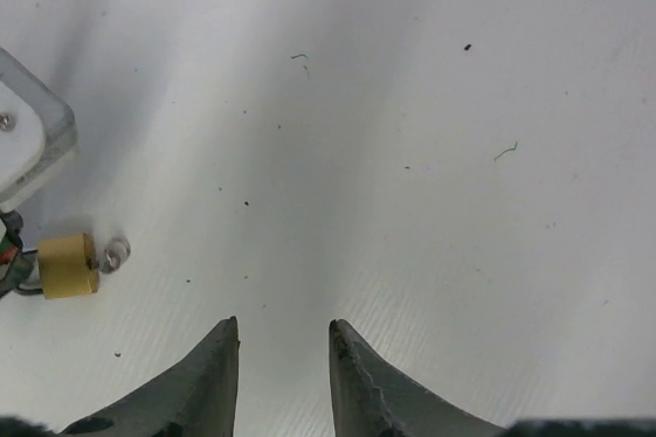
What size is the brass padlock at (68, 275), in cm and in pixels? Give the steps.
Physical span ≈ 3.6 cm
Opposite edges: (63, 237), (72, 296)
Span in pixels = √((72 − 63)² + (296 − 237)²) = 60 px
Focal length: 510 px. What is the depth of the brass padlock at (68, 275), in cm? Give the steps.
Depth = focal length × physical span ÷ span in pixels = 510 × 3.6 ÷ 60 = 30.6 cm
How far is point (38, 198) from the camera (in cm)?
31.6
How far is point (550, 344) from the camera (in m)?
0.298
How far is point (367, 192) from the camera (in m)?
0.303
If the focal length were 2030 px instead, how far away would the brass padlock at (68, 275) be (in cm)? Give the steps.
Depth = focal length × physical span ÷ span in pixels = 2030 × 3.6 ÷ 60 = 121.8 cm
